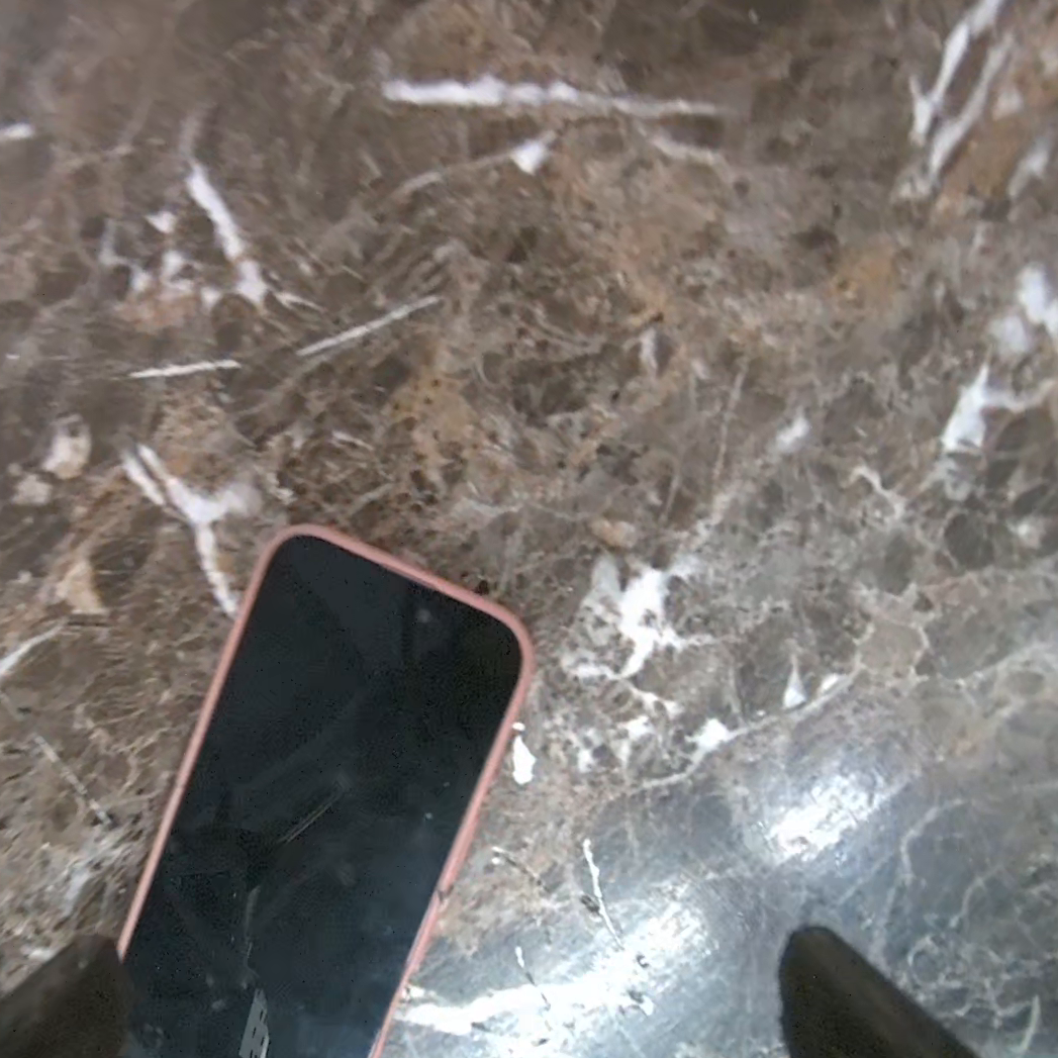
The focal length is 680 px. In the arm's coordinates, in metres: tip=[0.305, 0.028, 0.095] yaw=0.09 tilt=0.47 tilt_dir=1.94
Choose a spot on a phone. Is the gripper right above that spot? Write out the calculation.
Phone: pixel (323, 840)
Where the gripper would land: (487, 791)
Offset right in the picture ≈ -0.042 m
Offset up in the picture ≈ -0.013 m
Picture right, in the arm's axes = (cos(yaw), sin(yaw)) = (cos(0.09), sin(0.09)) = (0.996, 0.090)
Picture up, in the arm's axes = (-sin(yaw), cos(yaw)) = (-0.090, 0.996)
Move = offset right × picture right + offset up × picture up = -0.042 × (0.996, 0.090) + (-0.013) × (-0.090, 0.996) = (-0.041, -0.017) m
New position = tip + move = (0.305, 0.028) + (-0.041, -0.017) = (0.264, 0.011) m
Distance to move = √((-0.041)² + (-0.017)²) = 0.044 m
Lined up (within 0.02 m)? 0.044 ≥ 0.02, so no
